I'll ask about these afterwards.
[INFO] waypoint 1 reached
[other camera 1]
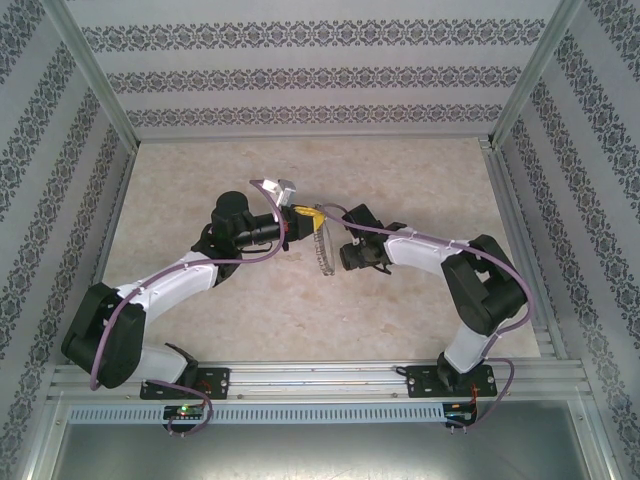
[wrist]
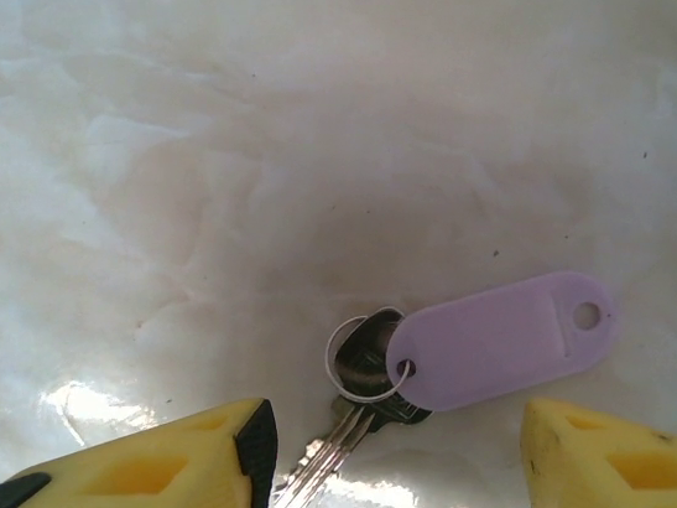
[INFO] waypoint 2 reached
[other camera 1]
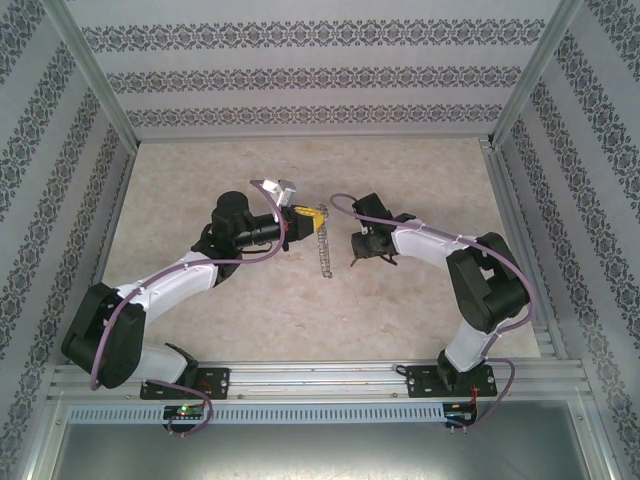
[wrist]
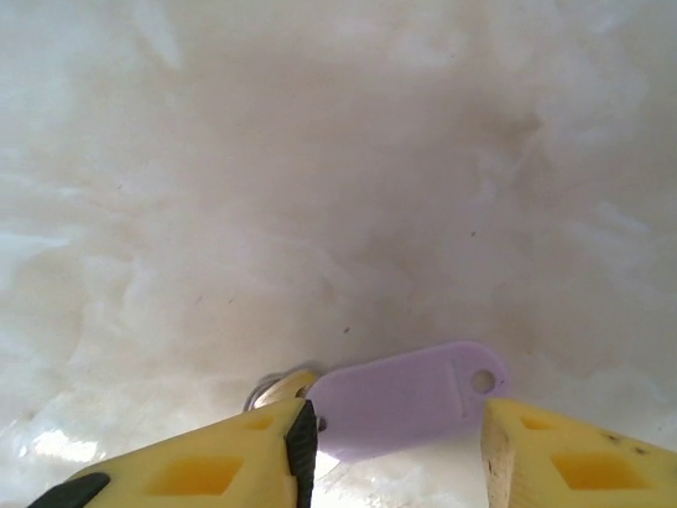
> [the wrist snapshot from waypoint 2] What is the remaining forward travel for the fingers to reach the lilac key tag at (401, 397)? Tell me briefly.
About 0.019 m along the axis.
